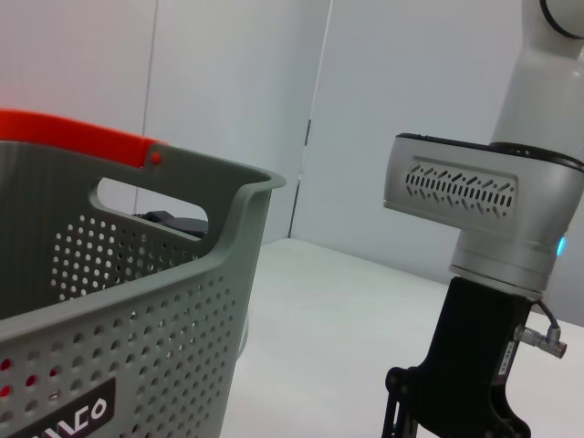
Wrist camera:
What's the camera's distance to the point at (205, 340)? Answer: roughly 0.312 metres
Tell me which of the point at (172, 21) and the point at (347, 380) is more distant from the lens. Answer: the point at (172, 21)
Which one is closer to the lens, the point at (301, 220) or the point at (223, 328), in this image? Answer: the point at (223, 328)
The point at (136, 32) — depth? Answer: roughly 0.545 metres
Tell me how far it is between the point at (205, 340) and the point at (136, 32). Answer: roughly 0.358 metres
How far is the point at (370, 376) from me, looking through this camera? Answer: roughly 0.515 metres
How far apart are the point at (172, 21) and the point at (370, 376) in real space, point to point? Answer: roughly 0.409 metres
